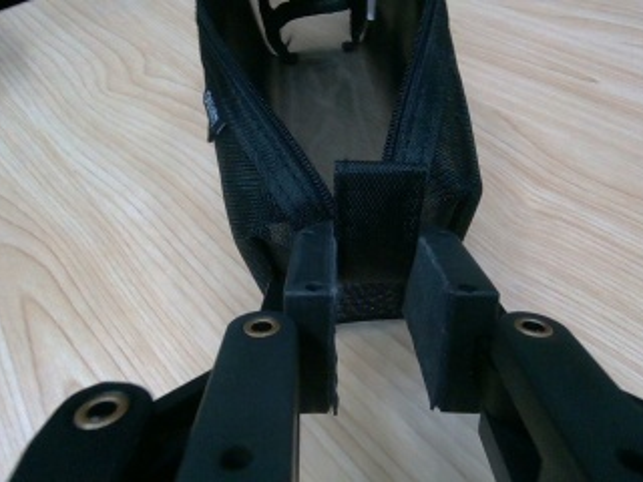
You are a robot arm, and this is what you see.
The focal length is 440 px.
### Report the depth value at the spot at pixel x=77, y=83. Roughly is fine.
The depth is 29 cm.

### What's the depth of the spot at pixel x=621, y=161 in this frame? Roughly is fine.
Around 19 cm.

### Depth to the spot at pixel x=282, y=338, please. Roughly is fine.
It's 7 cm away.

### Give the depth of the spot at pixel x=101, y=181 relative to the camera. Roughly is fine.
Close to 22 cm.

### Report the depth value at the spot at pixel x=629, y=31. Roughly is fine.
It's about 26 cm away.

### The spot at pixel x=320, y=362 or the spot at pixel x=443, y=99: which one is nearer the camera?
That would be the spot at pixel x=320, y=362.

